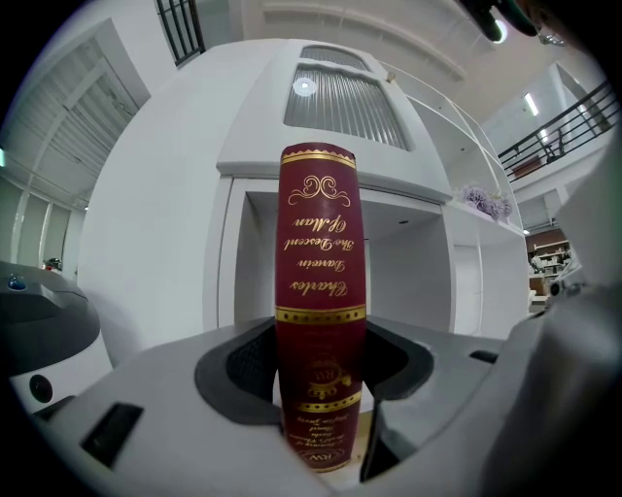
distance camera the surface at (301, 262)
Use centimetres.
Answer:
about 8.1 centimetres
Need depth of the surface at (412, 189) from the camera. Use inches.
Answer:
about 6.0 inches
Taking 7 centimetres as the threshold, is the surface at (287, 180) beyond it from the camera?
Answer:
yes
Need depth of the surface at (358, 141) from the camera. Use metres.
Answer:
about 0.143 metres
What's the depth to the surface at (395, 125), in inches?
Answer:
about 6.7 inches
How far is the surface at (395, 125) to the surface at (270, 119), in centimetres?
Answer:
about 18.6 centimetres
